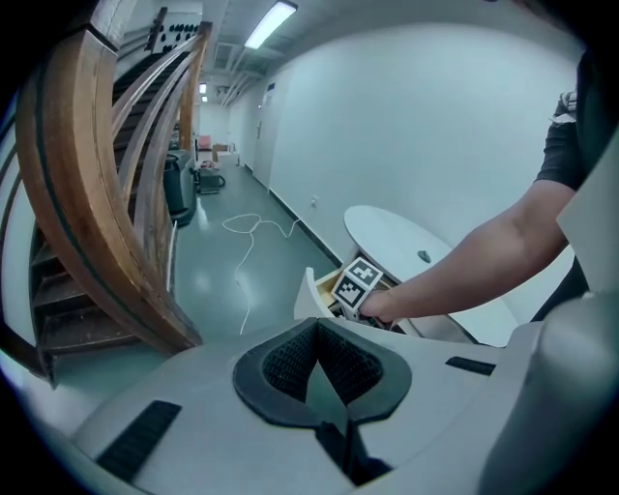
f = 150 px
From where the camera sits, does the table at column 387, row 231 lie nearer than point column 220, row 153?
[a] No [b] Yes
b
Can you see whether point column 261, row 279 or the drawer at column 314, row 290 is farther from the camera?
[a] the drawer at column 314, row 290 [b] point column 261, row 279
b
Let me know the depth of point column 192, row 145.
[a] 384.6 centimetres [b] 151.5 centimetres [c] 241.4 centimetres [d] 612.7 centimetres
b
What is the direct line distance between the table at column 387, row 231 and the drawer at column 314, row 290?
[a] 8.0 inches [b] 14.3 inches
b
